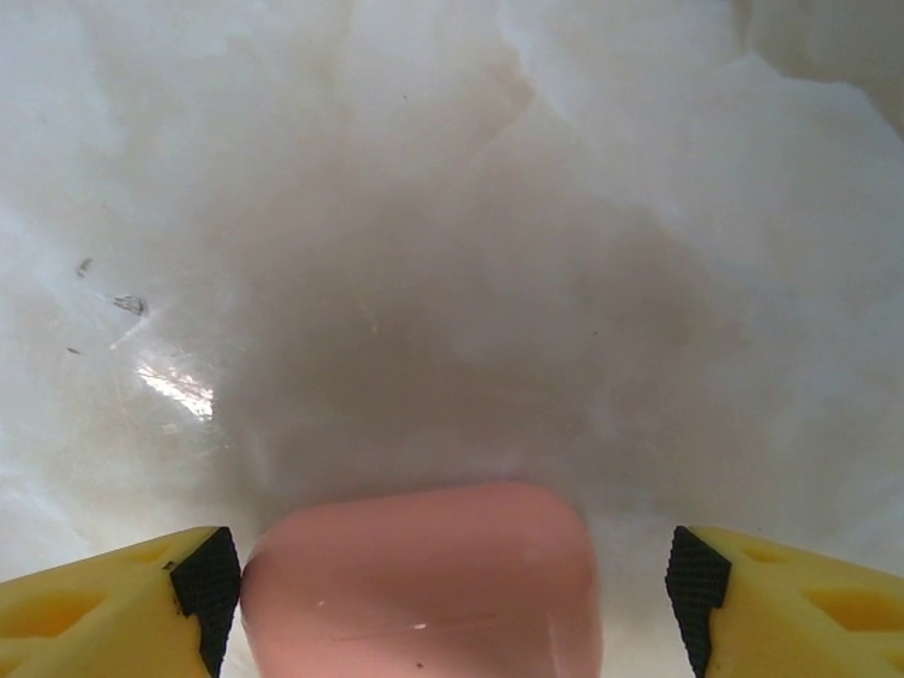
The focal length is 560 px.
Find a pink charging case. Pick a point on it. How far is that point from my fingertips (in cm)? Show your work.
Where the fingertips would meet: pixel (456, 554), depth ≈ 9.3 cm
Pink charging case: pixel (466, 582), depth ≈ 8.9 cm
Ahead = object depth - fingertip depth = 8.9 - 9.3 = -0.4 cm
Right of the fingertips ≈ 0.2 cm
Down from the fingertips ≈ 0.3 cm
Straight-line distance = √(ahead² + right² + down²) = √((-0.4)² + 0.2² + 0.3²) = 0.5 cm
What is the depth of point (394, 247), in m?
0.09
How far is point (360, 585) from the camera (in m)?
0.09
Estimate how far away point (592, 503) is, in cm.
10.3
